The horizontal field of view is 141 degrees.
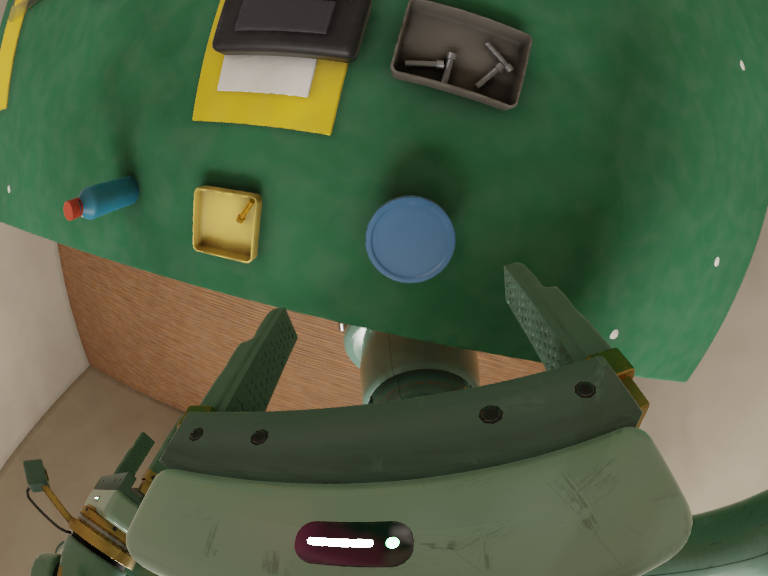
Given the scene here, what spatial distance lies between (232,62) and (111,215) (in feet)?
0.987

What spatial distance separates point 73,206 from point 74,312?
7.013ft

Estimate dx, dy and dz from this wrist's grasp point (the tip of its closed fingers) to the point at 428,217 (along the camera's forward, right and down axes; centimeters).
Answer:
(13.7, 3.7, -7.5)

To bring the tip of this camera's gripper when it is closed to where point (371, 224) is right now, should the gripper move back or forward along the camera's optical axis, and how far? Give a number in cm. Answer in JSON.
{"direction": "forward", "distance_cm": 14.0}

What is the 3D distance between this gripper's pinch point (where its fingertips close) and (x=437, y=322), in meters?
0.254

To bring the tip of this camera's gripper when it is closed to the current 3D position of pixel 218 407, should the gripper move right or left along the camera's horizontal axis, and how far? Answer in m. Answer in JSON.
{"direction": "left", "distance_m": 0.062}

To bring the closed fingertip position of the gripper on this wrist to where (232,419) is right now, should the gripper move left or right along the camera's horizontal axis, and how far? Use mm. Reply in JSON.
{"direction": "left", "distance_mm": 44}

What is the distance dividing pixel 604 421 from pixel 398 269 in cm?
27.5

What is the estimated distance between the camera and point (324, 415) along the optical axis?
6.5 centimetres

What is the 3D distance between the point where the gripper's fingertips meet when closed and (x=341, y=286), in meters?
0.233

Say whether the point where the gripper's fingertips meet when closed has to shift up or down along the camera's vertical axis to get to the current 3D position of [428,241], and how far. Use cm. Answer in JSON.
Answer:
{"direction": "up", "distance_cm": 5.3}

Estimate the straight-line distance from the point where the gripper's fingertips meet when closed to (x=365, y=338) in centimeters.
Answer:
80.3

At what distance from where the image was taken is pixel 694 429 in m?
0.821

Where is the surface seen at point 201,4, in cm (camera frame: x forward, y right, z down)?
(22.0, -22.5, -34.9)

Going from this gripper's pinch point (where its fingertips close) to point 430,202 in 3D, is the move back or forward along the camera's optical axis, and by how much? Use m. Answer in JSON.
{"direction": "forward", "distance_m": 0.129}

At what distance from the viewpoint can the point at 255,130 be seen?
0.299m

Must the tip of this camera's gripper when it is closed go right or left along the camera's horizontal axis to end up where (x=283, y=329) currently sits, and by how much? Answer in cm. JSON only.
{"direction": "left", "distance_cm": 5.5}

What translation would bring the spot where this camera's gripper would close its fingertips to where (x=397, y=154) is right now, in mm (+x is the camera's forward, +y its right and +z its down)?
(157, 9, -149)

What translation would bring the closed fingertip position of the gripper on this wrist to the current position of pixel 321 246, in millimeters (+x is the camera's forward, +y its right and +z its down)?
(205, -78, -57)

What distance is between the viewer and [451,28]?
241 millimetres
